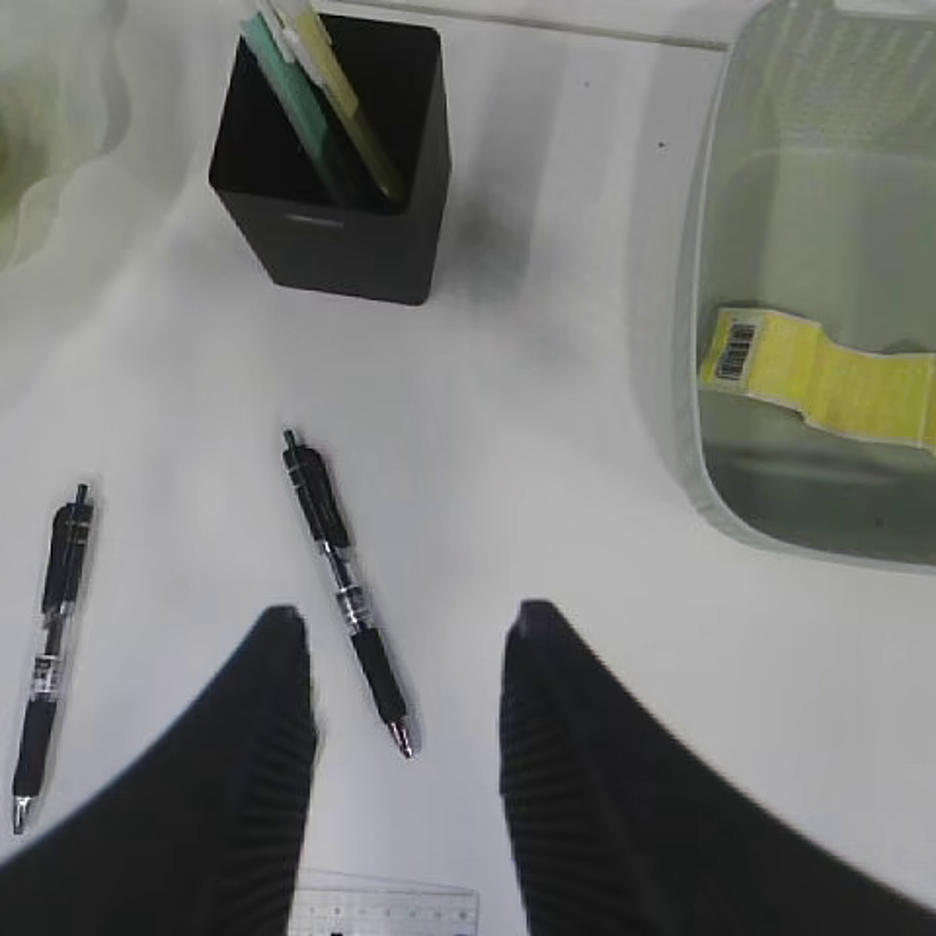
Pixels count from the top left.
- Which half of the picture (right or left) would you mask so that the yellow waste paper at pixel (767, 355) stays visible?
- left
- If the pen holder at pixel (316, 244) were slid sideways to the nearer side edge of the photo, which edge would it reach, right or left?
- left
